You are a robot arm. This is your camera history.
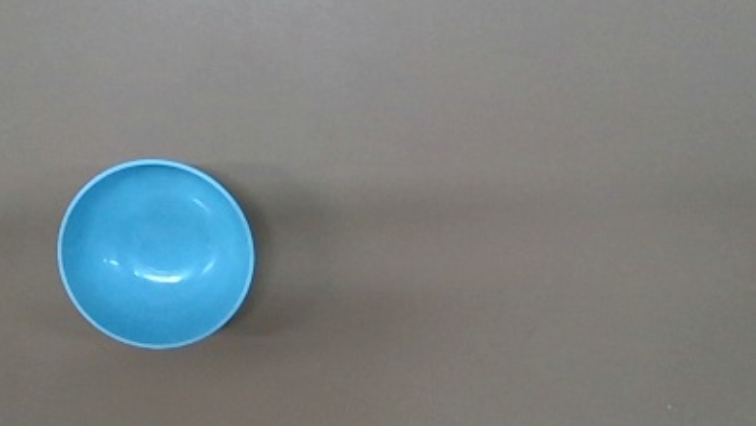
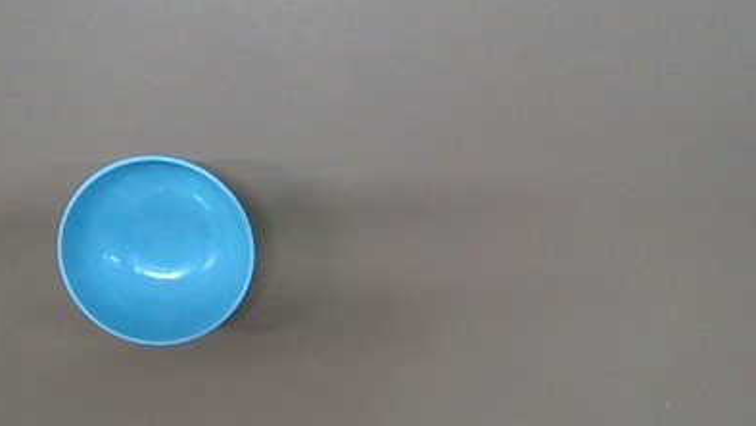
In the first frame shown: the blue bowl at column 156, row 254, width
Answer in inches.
5.5
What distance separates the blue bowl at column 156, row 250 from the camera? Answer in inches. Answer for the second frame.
22.0
